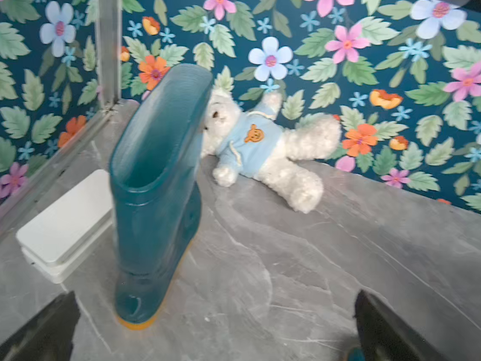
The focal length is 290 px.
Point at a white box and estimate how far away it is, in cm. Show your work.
Location: (66, 221)
Edge pixels: (54, 201), (93, 244)
Apparent size = sqrt((93 - 54)^2 + (244 - 201)^2) = 58 px
True size: about 7.7 cm
Depth = focal length * true size / apparent size = 290 * 7.7 / 58 = 38.5 cm
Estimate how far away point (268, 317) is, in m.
0.394
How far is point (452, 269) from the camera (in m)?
0.529
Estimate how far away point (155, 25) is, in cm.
60.5
